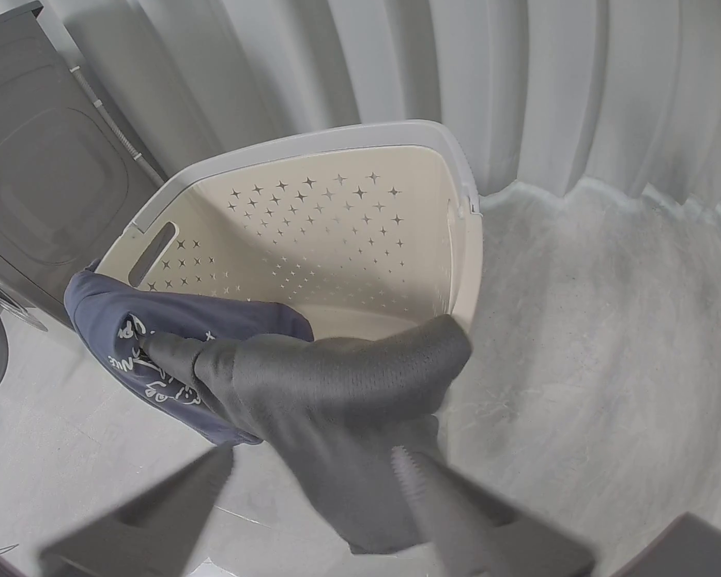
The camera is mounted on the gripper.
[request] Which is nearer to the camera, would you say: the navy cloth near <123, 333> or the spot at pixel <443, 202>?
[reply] The navy cloth near <123, 333>.
